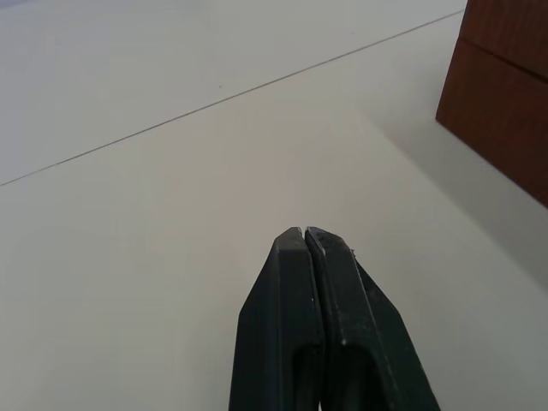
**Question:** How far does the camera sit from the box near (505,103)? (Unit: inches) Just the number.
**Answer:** 6.5

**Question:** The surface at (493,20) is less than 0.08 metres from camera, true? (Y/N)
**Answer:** N

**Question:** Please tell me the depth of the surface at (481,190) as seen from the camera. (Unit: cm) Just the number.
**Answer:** 17.9

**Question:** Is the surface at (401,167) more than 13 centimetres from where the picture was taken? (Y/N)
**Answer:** Y

